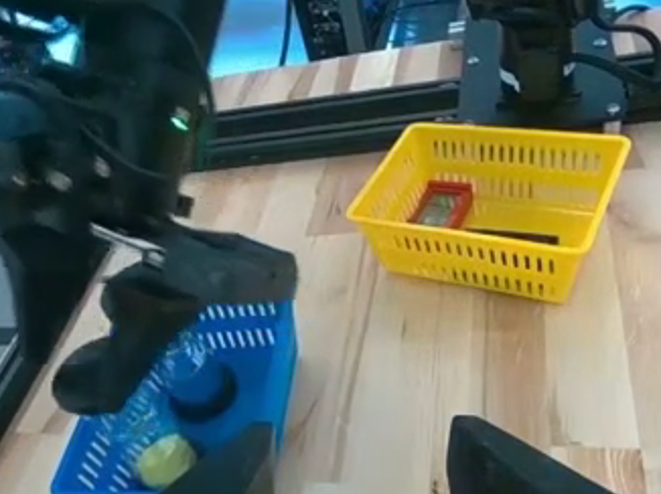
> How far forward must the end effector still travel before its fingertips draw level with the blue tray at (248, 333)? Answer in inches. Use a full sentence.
In the pointing direction, the distance still to close between the jaws and the blue tray at (248, 333) is 12.4 inches.
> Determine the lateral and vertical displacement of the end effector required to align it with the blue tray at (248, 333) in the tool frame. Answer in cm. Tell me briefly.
It's 5.2 centimeters to the left and 9.6 centimeters down.
